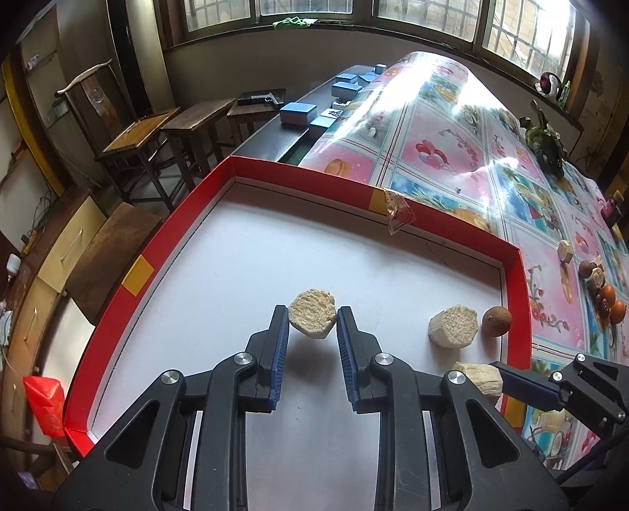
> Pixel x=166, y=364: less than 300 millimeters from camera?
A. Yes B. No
A
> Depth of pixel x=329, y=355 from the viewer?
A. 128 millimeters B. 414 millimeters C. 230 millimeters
A
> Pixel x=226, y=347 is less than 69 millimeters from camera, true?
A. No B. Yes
A
